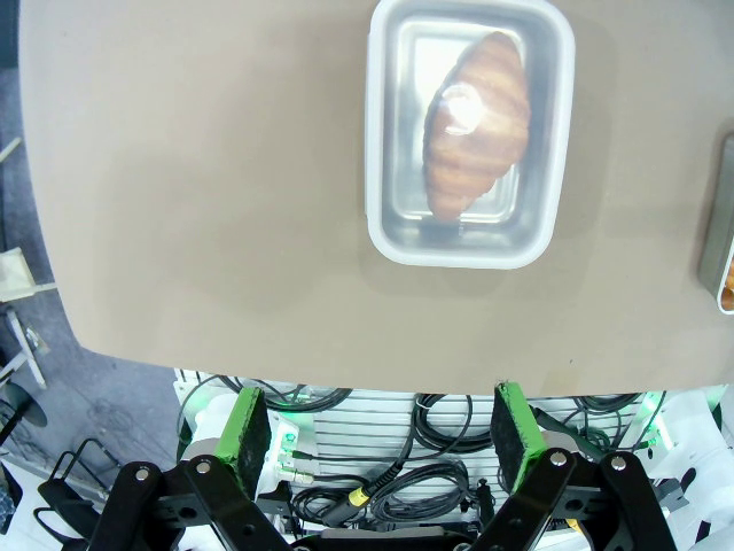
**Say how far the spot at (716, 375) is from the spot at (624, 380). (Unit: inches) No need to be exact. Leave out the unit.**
7

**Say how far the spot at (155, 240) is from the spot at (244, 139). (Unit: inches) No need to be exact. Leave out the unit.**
6

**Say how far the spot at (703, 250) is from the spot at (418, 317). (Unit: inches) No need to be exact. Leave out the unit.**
12

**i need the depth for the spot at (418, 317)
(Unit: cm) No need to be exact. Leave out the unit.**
39

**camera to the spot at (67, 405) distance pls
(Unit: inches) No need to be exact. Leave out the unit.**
75

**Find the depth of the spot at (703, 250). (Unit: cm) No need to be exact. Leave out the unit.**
33

